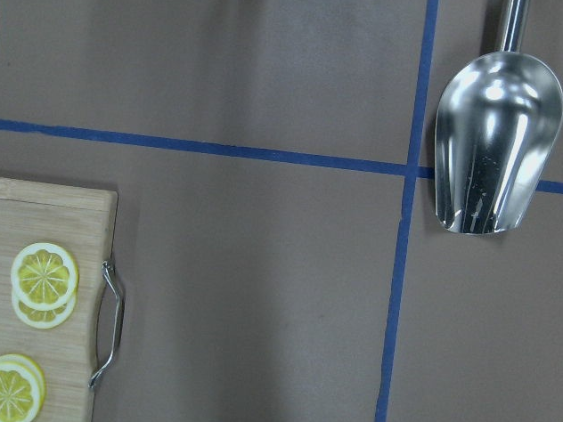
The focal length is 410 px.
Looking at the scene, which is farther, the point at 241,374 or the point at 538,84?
the point at 241,374

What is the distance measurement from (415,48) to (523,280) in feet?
0.74

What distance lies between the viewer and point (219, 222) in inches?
14.74

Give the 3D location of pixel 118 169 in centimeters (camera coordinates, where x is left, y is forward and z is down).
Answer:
(15.0, 37.8, -3.8)

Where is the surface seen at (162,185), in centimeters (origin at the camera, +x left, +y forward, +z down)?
(10.9, 37.6, -2.3)

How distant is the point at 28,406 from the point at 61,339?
65mm

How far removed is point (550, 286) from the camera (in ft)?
1.19

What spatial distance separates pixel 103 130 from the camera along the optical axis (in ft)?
1.24

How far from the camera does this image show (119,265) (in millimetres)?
378

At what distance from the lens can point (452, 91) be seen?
0.34 meters

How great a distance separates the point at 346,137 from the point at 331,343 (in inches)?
7.29

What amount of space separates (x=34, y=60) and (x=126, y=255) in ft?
0.66

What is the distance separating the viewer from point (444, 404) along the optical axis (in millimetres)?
366

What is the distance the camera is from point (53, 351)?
1.195 ft

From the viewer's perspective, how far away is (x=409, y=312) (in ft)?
1.21

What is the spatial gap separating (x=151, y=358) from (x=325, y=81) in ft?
0.97

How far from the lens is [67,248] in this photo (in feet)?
1.19

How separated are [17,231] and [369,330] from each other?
326mm

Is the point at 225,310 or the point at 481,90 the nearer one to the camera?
the point at 481,90

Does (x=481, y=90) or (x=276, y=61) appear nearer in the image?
(x=481, y=90)

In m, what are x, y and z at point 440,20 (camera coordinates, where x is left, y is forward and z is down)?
(-0.141, 0.365, -0.170)
